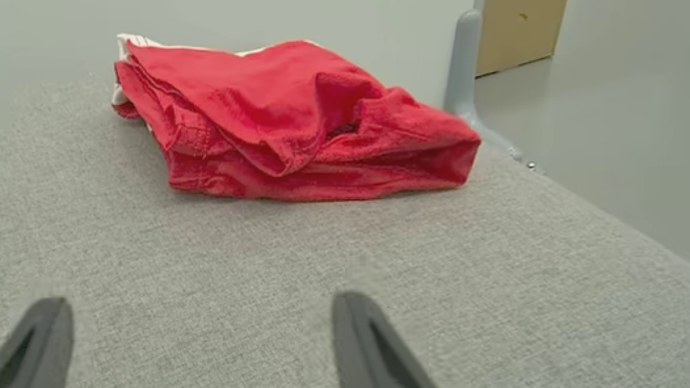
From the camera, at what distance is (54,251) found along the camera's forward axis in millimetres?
272

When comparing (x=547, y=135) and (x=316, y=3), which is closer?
(x=316, y=3)

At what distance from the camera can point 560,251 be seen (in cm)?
31.9

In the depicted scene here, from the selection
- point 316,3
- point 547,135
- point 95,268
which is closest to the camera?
point 95,268

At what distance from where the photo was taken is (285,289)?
0.881 feet

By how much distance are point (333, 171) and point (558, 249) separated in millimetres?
105

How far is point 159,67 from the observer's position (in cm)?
34.2

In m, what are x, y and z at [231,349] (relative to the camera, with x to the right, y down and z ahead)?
(-0.041, 0.058, 0.237)

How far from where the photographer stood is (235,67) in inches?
14.41

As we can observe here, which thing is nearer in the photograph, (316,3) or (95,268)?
(95,268)

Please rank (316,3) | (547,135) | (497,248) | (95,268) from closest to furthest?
(95,268) < (497,248) < (316,3) < (547,135)

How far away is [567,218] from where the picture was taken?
1.125ft

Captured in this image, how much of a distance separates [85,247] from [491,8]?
1.363 m

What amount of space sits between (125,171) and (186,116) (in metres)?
0.062

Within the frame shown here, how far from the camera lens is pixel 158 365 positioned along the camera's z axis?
225 millimetres

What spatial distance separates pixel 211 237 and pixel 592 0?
206.1 centimetres

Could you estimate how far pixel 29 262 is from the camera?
0.263 m

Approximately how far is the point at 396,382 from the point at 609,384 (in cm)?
18.9

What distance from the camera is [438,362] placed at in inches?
9.77

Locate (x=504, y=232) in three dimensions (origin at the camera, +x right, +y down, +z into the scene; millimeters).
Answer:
(71, 19, 326)

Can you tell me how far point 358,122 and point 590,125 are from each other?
1.256 m

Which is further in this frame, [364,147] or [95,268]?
[364,147]

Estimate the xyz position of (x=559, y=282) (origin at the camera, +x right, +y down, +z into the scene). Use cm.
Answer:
(8.7, 3.8, 29.8)
